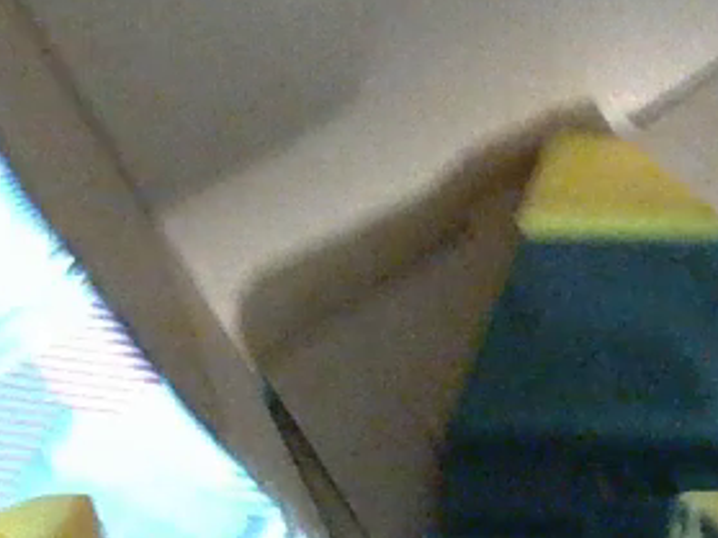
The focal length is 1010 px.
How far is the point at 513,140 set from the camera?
18.2 centimetres

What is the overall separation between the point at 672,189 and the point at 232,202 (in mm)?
78

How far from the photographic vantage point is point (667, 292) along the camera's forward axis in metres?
0.165

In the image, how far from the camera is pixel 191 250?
0.154 meters

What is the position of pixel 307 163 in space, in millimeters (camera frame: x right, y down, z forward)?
(-8, -16, 154)

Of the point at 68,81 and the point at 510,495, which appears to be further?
the point at 510,495

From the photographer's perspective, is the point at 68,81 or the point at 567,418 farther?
the point at 567,418

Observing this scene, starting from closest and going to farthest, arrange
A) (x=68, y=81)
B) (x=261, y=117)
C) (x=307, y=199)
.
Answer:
(x=68, y=81) < (x=261, y=117) < (x=307, y=199)

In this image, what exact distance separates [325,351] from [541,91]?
2.41 inches

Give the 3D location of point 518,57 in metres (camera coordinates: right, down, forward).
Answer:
(0.026, -0.035, 0.165)

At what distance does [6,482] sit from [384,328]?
666mm

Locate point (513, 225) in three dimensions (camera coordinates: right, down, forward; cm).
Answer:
(3.0, -0.9, 19.4)

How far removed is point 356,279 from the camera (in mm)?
187

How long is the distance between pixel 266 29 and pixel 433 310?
0.077 m

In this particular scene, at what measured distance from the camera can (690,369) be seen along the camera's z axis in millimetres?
160

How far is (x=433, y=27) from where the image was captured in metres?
0.147

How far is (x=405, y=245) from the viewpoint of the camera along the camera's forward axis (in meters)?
0.188

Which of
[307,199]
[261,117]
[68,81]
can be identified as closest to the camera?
[68,81]

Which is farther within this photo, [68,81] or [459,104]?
[459,104]

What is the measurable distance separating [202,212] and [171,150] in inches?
0.60

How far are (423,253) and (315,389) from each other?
0.107 feet

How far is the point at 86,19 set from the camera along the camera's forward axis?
0.368 feet

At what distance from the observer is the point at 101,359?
0.804 metres
